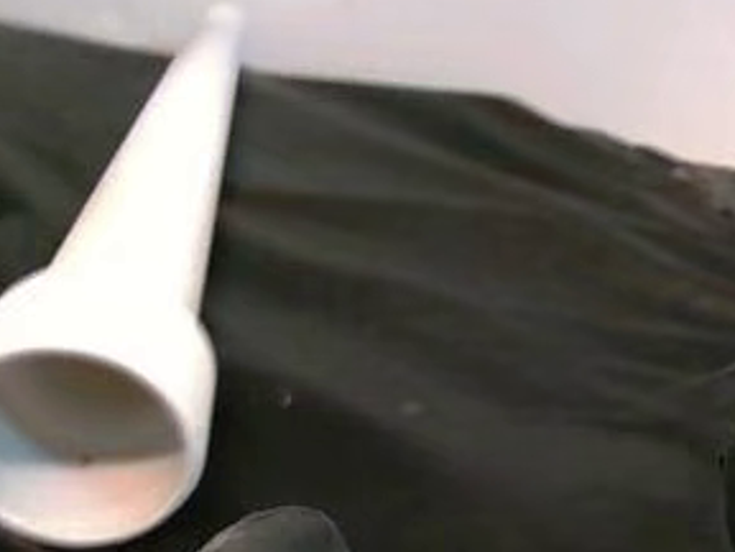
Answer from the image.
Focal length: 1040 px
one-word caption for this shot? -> Tube
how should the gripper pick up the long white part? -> grip across its narrow shaft
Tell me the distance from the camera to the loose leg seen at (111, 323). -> 19.8 cm
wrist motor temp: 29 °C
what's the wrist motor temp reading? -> The wrist motor is at 29 °C.
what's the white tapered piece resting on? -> dark wrinkled fabric
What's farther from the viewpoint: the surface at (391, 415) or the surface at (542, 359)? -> the surface at (542, 359)
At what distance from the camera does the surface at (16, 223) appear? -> 32.6 cm
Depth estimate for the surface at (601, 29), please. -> 56.3 cm
